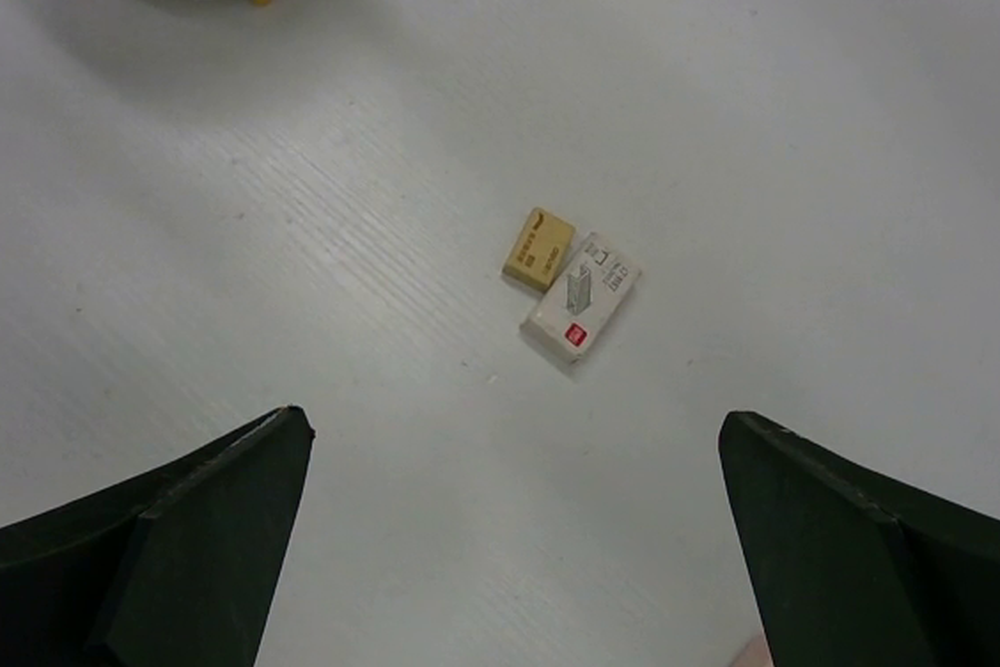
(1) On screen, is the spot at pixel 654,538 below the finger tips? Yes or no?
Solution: Yes.
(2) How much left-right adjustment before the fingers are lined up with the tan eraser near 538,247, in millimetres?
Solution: Probably 12 mm right.
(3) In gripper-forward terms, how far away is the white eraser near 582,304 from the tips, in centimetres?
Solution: 12.9 cm ahead.
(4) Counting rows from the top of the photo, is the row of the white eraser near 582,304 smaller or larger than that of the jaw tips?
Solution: The row number is smaller for the white eraser near 582,304.
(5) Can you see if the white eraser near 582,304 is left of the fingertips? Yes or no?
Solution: No.
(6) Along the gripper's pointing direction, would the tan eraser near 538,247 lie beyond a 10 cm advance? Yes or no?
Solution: Yes.
